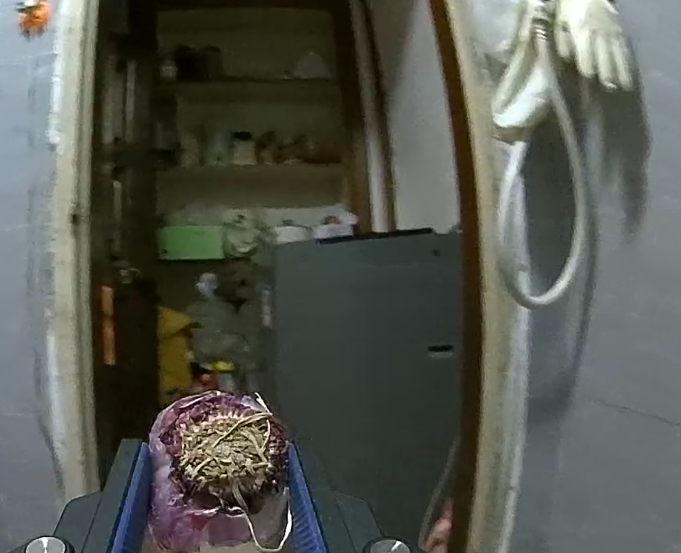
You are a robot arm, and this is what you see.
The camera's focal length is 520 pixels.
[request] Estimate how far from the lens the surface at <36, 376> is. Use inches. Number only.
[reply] 26.6
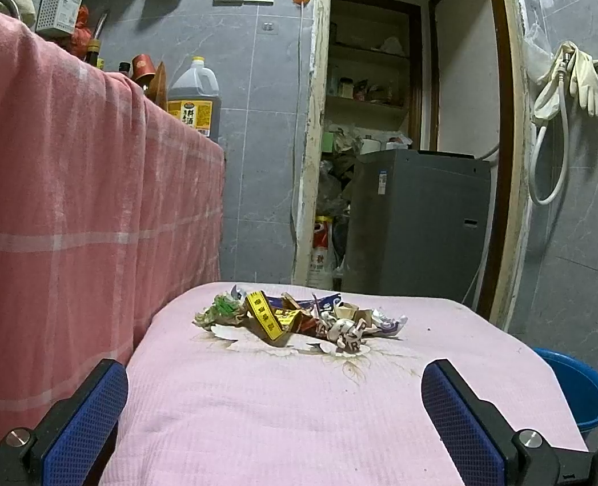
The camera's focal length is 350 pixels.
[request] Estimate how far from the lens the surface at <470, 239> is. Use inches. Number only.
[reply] 55.1
